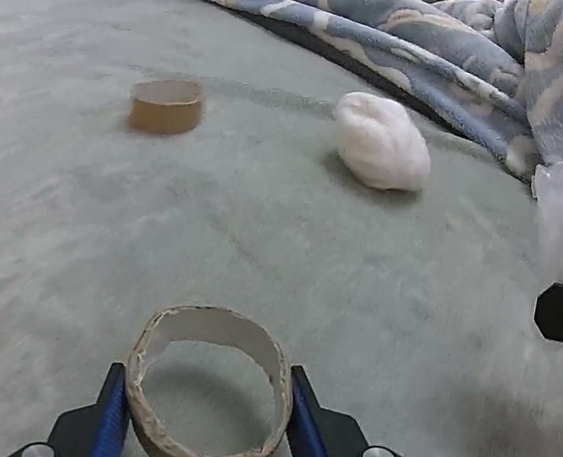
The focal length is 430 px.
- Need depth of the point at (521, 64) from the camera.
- 38.7 cm.
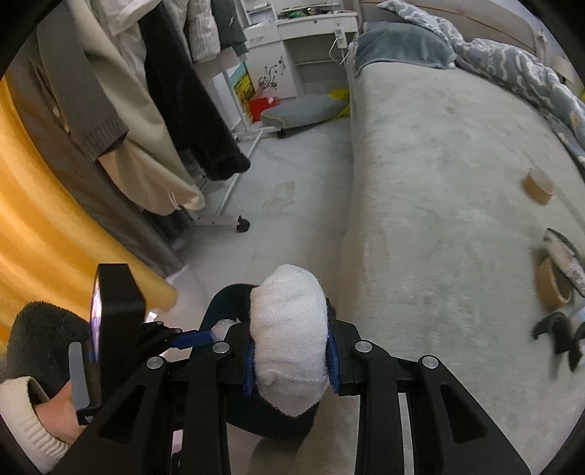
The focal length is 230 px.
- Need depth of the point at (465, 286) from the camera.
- 12.9 cm.
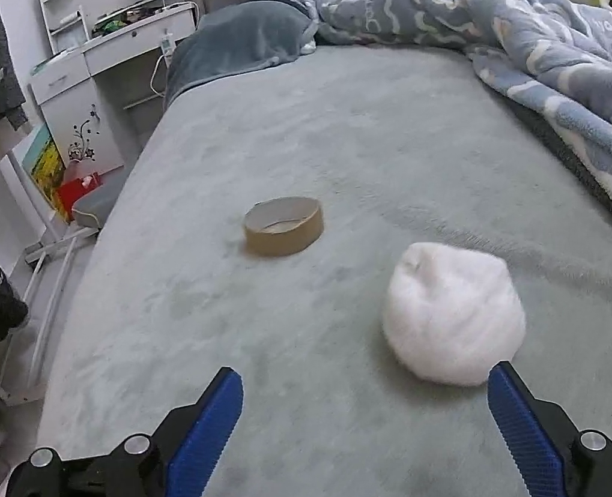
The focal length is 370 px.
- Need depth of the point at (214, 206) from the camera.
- 32.6 cm.
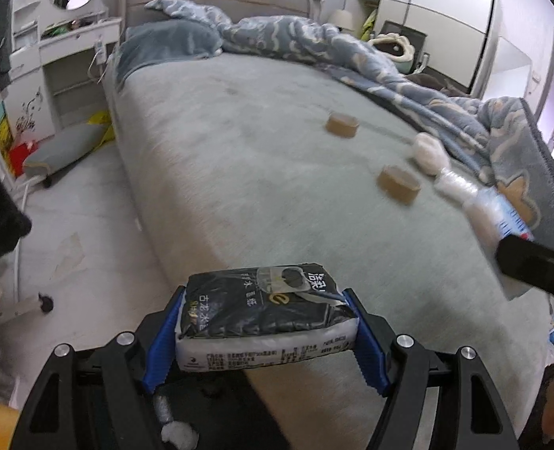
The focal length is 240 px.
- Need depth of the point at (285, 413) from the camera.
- 15.2 cm.
